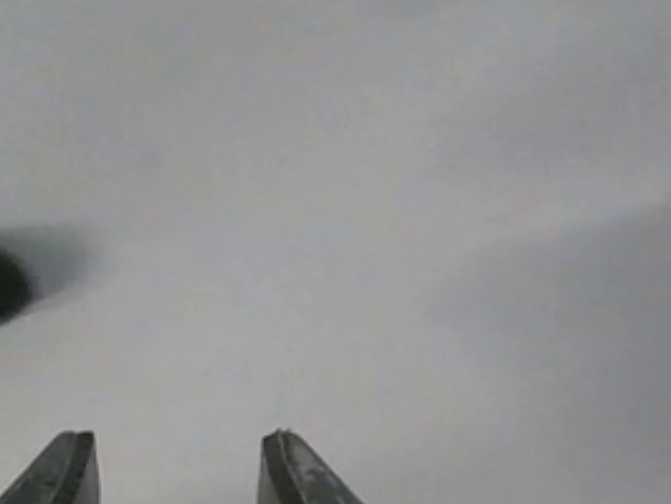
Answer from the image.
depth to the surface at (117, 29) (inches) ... 8.0
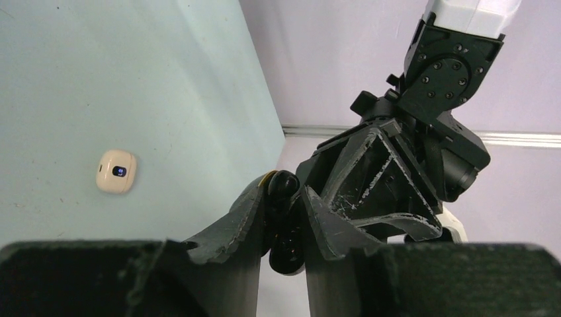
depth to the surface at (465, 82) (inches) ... 9.1
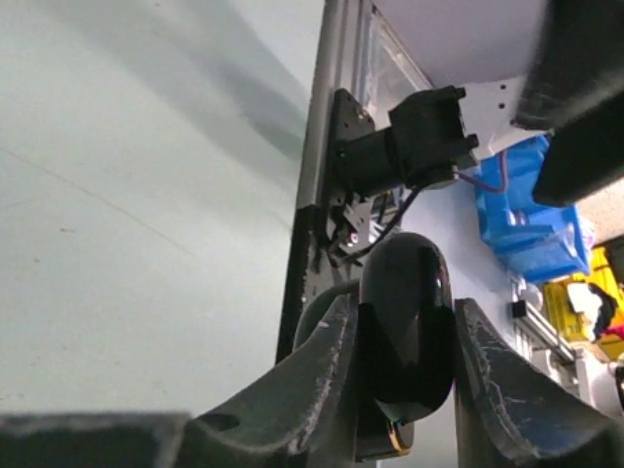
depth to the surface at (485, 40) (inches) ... 33.2
